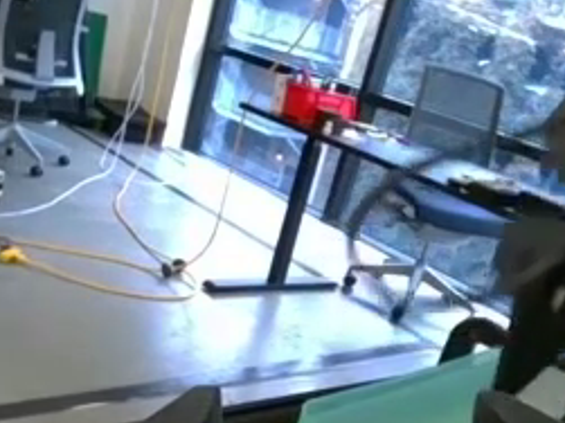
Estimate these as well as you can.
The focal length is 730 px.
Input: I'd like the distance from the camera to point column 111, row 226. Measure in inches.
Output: About 129.9 in.
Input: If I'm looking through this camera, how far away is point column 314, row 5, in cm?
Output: About 437.3 cm.
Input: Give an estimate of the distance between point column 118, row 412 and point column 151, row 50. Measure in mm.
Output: About 3338 mm.
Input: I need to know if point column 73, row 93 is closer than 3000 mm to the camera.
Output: No.
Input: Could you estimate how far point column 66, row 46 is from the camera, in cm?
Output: About 360.1 cm.
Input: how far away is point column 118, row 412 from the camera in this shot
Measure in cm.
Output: About 192.2 cm.
